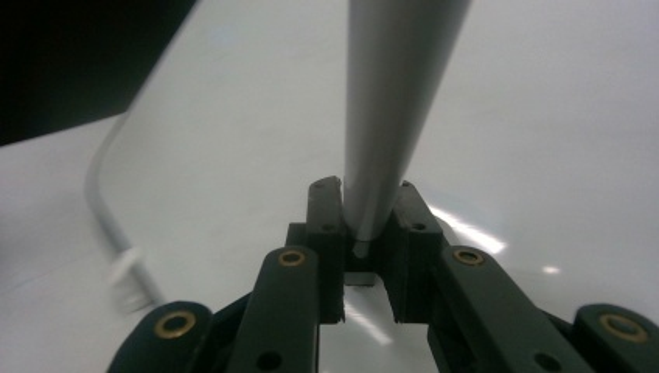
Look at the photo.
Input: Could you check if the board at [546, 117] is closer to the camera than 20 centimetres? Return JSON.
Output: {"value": true}
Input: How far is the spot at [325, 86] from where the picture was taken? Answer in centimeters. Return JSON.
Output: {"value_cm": 15.9}
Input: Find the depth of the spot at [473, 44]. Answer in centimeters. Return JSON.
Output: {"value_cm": 12.7}
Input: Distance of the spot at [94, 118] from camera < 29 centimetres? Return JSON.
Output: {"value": false}
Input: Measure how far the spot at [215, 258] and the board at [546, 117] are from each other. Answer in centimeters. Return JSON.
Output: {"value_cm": 14.1}
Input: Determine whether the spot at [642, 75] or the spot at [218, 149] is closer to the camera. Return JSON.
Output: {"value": "spot at [642, 75]"}
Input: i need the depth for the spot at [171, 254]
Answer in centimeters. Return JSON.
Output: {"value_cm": 17.2}
